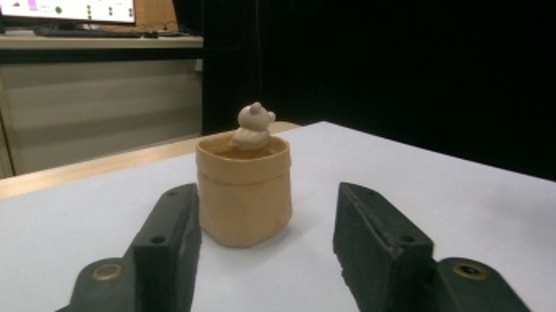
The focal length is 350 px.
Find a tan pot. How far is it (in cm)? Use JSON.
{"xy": [244, 197], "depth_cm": 25.7}
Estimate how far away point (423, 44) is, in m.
0.88
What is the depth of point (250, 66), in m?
1.38
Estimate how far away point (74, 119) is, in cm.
140.9
